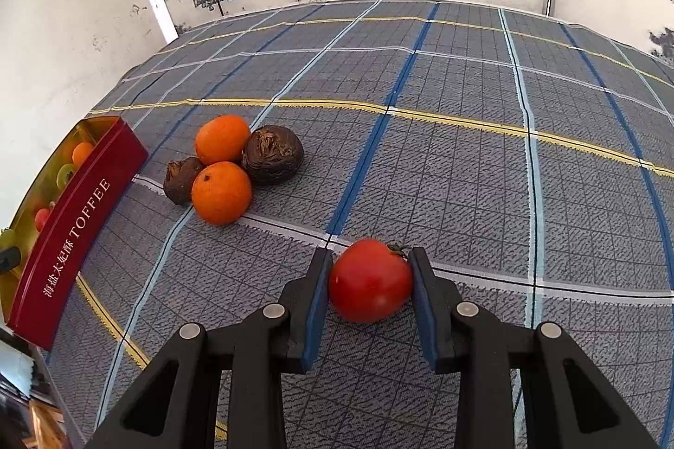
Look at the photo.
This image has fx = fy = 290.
How wide is the glossy red tomato, for grasping purposes?
~0.031 metres
What distance is the glossy red tomato from the camera at?
~0.097 metres
Tell me the distance between the camera and the checked woven grey-blue tablecloth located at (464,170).
~0.159 metres
What's the length of the vector from the glossy red tomato located at (370,280) to the checked woven grey-blue tablecloth located at (464,170)?
~0.092 metres
